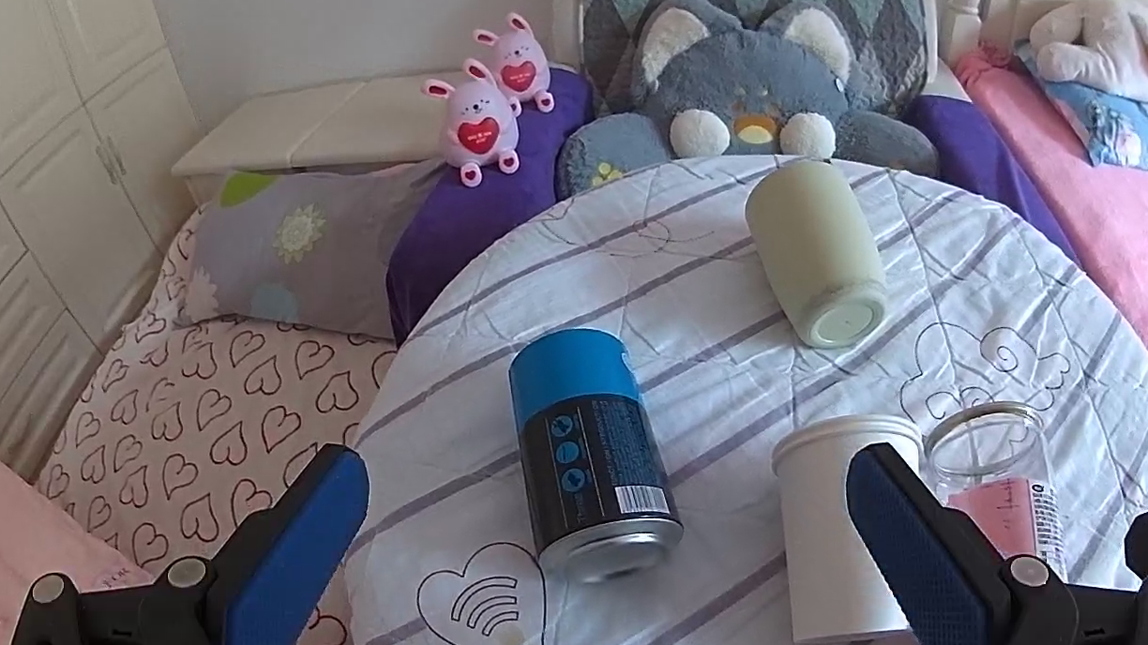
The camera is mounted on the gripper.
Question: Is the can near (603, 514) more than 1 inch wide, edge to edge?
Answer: Yes.

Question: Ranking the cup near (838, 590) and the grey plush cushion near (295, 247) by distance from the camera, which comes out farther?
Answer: The grey plush cushion.

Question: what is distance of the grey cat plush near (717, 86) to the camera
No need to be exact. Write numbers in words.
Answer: Thirty-six inches.

